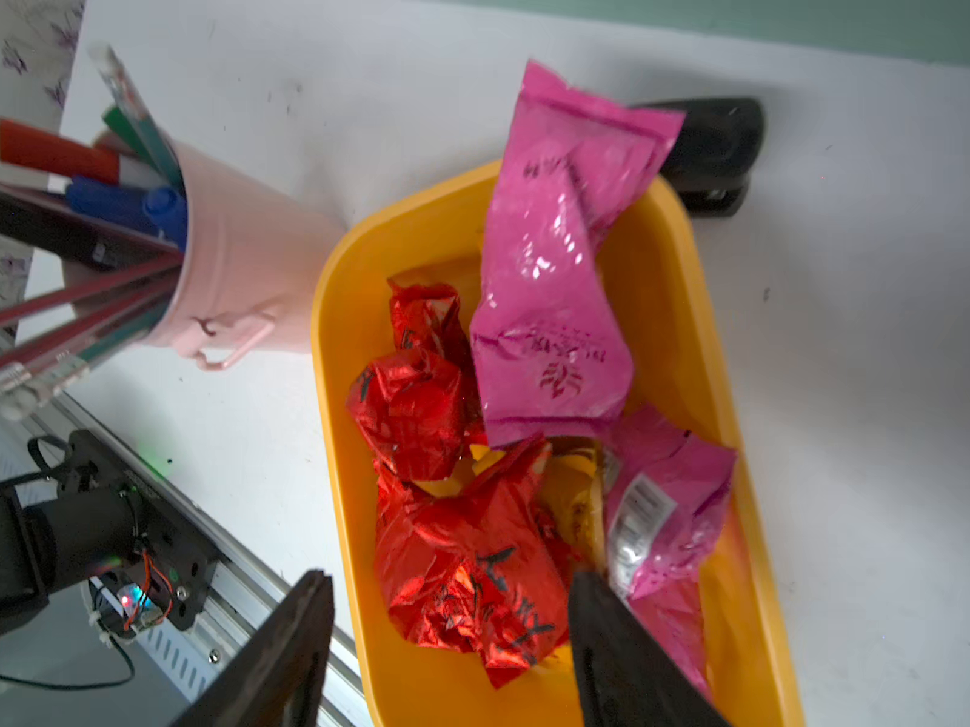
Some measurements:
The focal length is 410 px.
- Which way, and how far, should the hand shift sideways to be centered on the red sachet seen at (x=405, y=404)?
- 0.5 inches to the left
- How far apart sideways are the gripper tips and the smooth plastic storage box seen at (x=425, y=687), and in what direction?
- 0.3 inches to the left
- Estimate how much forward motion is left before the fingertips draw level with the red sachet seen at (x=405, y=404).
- 2.8 inches
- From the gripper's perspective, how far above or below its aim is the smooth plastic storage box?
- 4.6 inches down
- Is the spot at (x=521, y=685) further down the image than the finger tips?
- yes
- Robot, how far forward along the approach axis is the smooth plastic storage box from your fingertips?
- 1.6 inches
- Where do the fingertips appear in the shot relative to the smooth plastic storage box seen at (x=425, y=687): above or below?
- above
